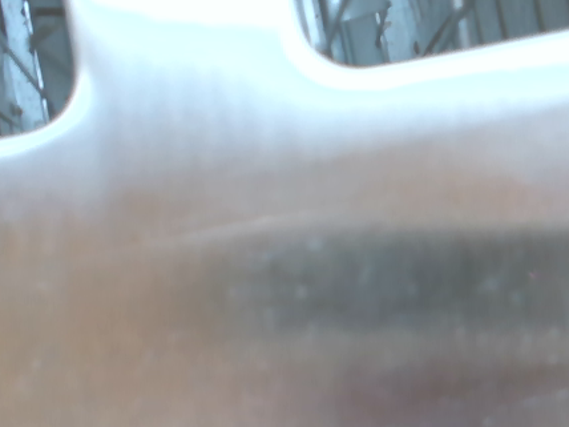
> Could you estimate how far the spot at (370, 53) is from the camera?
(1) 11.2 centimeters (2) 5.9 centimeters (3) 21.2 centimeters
3
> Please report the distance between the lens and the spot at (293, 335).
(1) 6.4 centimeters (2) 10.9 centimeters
1
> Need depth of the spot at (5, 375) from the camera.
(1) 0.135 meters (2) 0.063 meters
2
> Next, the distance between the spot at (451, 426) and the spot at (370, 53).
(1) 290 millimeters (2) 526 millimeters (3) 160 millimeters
3
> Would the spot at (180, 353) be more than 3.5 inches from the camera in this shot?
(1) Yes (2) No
2
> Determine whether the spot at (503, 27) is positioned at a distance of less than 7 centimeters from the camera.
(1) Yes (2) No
2
